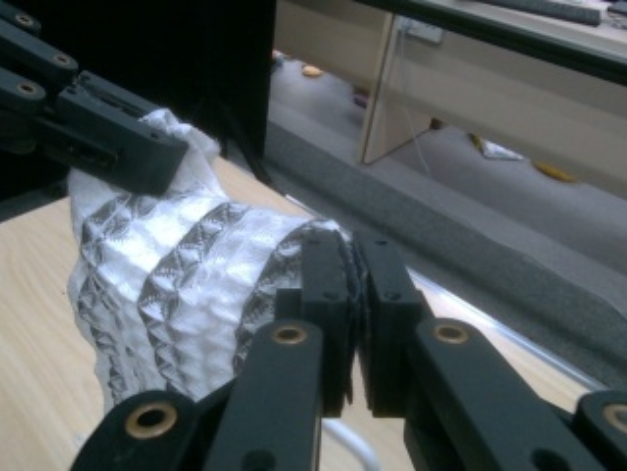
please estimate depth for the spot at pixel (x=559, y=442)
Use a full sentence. Relative to the camera, the spot at pixel (x=559, y=442) sits at a depth of 4.7cm.
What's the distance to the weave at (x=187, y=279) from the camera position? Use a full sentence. Along the camera's viewing axis, the weave at (x=187, y=279) is 11.2cm out.
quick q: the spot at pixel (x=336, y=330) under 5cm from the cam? No
